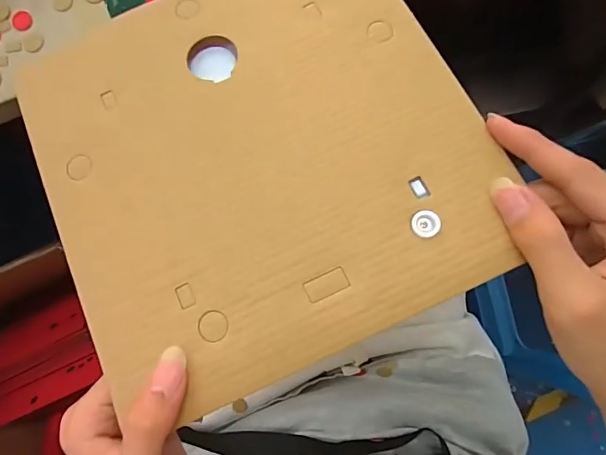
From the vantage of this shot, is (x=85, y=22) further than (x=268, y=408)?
No

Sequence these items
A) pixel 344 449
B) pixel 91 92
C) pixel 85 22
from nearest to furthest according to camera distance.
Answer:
1. pixel 91 92
2. pixel 85 22
3. pixel 344 449

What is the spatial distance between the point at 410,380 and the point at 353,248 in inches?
10.58

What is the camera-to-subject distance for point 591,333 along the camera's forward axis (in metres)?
0.18

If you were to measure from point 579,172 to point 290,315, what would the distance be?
0.14 m

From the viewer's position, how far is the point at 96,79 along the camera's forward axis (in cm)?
22.4

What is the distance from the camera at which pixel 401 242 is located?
0.657 ft

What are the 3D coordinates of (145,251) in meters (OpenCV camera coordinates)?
(-0.077, 0.012, 0.197)

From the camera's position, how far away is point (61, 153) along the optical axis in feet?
0.69

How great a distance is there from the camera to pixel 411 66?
0.23 meters

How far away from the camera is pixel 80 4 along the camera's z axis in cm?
27.2

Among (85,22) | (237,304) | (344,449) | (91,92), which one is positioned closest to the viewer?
(237,304)

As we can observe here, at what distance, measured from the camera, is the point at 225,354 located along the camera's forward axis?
0.19 meters

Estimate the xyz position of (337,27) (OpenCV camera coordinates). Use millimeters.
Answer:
(18, -111, 231)

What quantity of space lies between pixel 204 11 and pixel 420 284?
18.9 cm

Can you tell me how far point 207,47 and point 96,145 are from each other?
3.22 inches

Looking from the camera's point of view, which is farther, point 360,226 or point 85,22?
point 85,22

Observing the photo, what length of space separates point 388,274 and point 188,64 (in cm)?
15.4

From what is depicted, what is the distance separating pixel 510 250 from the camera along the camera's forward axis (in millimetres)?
200

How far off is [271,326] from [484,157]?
0.434 feet

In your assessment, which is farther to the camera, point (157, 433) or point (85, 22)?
point (85, 22)

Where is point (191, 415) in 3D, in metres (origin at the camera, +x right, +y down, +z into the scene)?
(-0.049, 0.082, 0.180)

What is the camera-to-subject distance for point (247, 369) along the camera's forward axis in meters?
0.18
